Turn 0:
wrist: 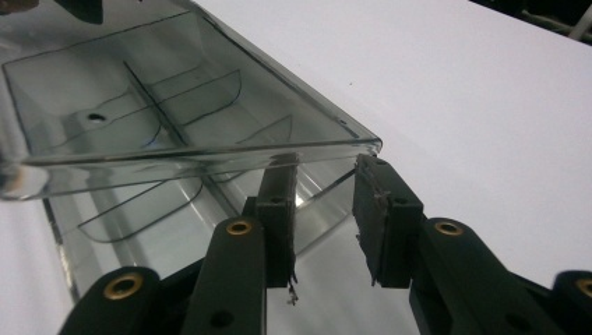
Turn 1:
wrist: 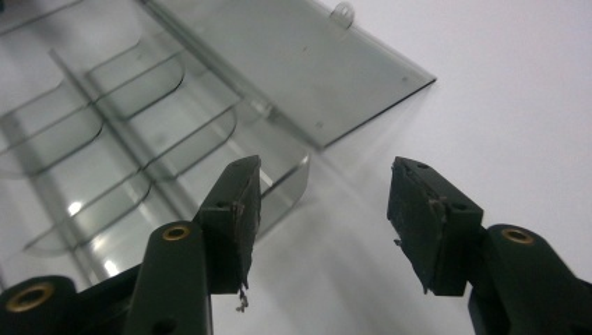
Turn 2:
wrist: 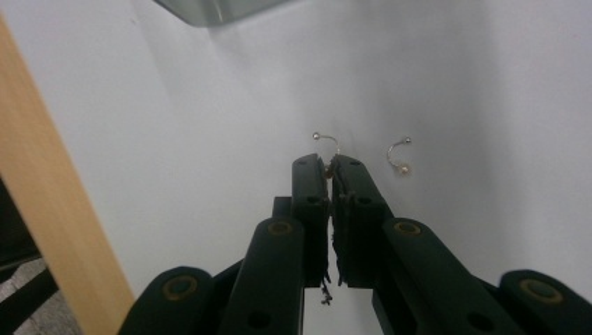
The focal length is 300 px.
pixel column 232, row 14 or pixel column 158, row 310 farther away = pixel column 232, row 14
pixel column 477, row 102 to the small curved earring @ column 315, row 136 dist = 2.8 inches
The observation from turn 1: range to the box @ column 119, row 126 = 7.7 inches
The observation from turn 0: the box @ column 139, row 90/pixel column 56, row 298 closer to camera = pixel column 56, row 298
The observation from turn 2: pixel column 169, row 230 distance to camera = 5.6 inches
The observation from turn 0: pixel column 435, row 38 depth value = 11.7 inches
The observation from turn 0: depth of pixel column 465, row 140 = 8.1 inches
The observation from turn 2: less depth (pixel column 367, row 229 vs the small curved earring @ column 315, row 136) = pixel column 367, row 229
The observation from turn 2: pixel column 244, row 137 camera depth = 5.3 inches
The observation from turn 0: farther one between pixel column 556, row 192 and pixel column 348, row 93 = pixel column 348, row 93
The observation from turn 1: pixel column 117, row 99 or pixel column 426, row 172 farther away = pixel column 117, row 99
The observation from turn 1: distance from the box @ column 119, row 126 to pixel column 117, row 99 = 0.9 inches
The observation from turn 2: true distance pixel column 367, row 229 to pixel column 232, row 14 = 3.9 inches
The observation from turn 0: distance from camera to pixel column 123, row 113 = 8.5 inches
